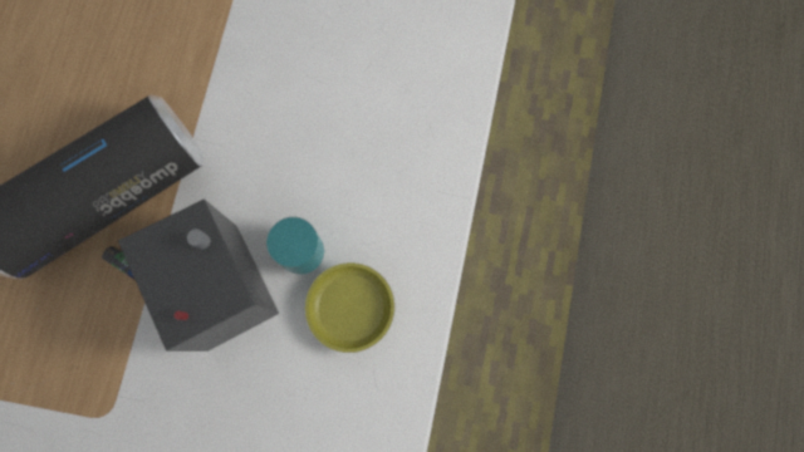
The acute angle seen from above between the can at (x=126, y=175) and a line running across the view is 36°.
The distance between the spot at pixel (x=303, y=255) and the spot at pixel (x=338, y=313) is 2 inches.
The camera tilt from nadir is 13°.
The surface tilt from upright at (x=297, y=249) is 90°.
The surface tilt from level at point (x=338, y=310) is 0°.
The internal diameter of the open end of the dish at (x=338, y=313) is 2 inches.
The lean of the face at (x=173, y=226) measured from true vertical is 90°.
